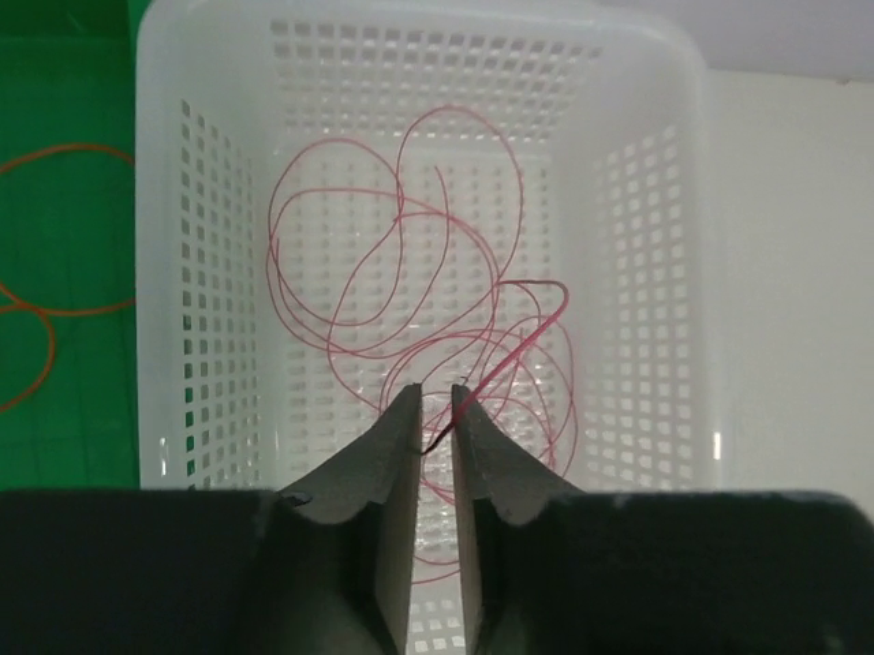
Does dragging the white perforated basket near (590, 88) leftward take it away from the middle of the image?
no

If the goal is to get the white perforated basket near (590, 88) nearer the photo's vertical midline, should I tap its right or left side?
right

